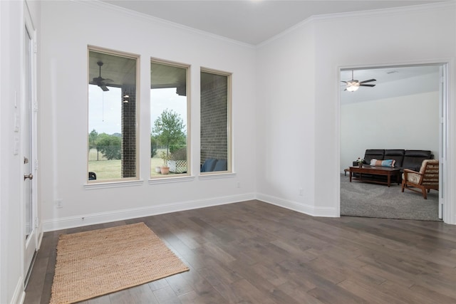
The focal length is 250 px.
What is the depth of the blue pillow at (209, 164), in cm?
481.6
